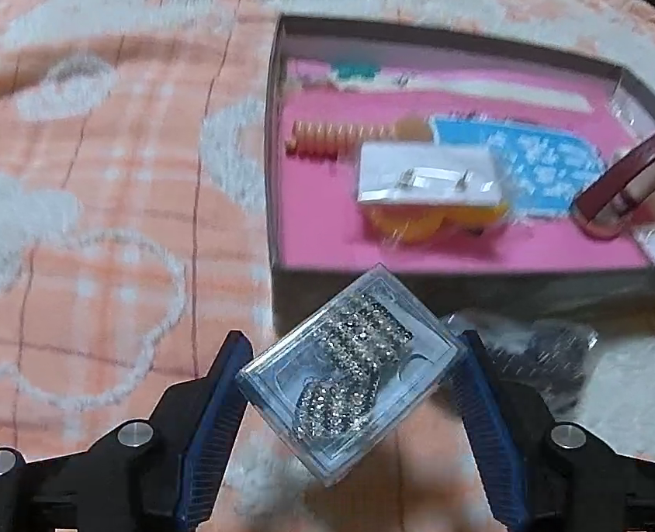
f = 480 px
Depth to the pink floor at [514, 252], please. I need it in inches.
About 8.8 in.
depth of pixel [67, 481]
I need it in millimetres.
About 69 mm.
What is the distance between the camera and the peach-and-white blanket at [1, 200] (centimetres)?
About 21.5 cm.
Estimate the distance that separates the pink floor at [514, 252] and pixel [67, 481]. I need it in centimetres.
About 21.3 cm.
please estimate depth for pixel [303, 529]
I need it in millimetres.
About 147 mm.
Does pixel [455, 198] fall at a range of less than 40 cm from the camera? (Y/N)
Y.
